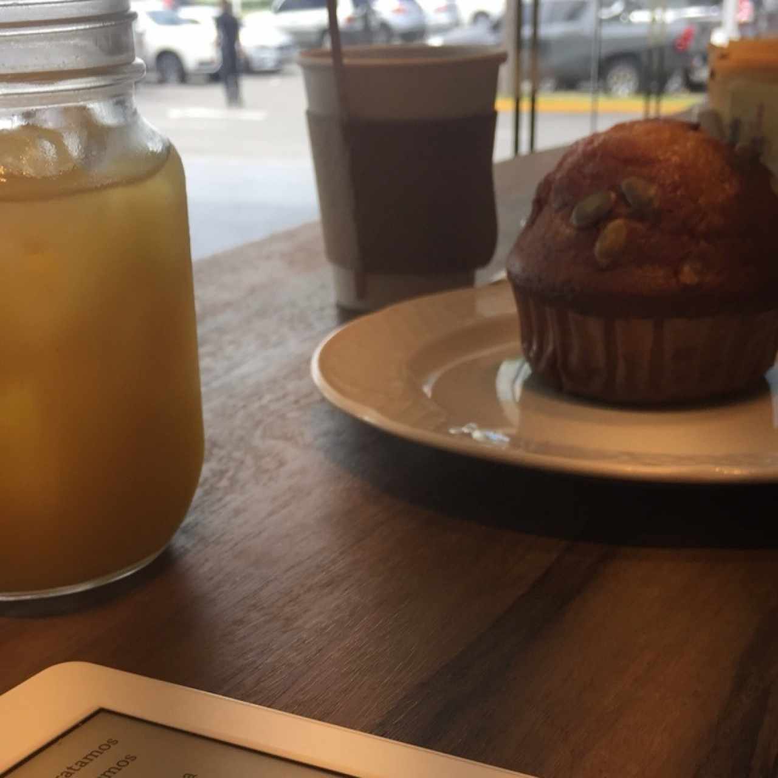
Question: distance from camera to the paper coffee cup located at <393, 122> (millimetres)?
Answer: about 636 millimetres

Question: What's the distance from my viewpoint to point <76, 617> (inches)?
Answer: about 22.0 inches

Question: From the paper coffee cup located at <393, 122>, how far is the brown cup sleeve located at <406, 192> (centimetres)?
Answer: about 2.9 centimetres

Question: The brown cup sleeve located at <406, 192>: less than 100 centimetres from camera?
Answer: yes

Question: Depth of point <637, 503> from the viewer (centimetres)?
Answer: about 57.9 centimetres

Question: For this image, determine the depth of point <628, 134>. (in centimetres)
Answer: about 60.3 centimetres

